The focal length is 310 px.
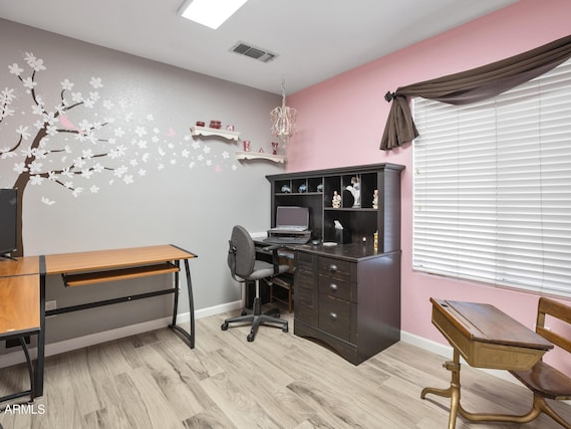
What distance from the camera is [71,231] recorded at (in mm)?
2788

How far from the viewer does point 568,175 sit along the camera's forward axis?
2.00 m

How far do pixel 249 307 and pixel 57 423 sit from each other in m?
2.11

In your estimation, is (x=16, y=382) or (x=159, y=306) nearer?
(x=16, y=382)

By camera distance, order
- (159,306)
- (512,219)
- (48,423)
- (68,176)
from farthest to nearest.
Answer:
(159,306), (68,176), (512,219), (48,423)

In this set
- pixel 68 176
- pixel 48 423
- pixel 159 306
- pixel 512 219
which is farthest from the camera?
pixel 159 306

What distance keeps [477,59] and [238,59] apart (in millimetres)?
2157

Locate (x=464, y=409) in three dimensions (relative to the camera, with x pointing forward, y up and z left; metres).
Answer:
(1.92, -1.24, -1.14)

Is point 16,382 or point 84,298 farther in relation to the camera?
point 84,298

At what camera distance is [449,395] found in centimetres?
192

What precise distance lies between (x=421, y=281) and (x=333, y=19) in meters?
2.36

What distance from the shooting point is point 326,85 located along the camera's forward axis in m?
3.65

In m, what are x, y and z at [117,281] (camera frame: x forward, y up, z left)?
(3.03, -0.65, 1.62)

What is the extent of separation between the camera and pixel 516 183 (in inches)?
88.0

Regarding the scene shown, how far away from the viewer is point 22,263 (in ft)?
7.67

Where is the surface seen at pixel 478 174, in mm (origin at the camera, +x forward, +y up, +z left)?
(2438, 324, -1556)

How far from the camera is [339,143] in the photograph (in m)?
3.52

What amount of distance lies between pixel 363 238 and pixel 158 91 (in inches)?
103

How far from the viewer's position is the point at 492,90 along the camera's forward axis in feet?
7.64

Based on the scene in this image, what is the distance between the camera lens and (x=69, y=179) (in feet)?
9.13

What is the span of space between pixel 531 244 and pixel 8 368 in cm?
413

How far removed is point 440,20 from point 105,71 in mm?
2960
